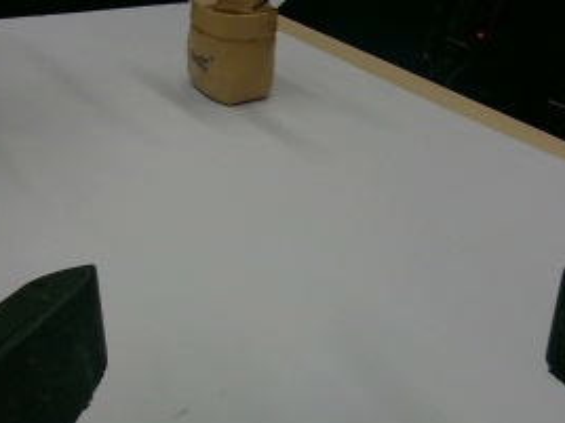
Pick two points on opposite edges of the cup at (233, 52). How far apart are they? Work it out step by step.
True size ≈ 7.5 cm
Edges: (188, 52), (275, 52)
Size in the image = 275 − 188 = 87 px
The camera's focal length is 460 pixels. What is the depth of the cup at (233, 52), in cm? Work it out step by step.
Depth = focal length × true size / size in the image = 460 × 7.5 / 87 = 39.7 cm
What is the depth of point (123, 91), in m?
0.41
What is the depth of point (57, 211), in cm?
27.8
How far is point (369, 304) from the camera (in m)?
0.24
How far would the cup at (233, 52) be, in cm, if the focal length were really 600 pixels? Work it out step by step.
Depth = focal length × true size / size in the image = 600 × 7.5 / 87 = 51.7 cm
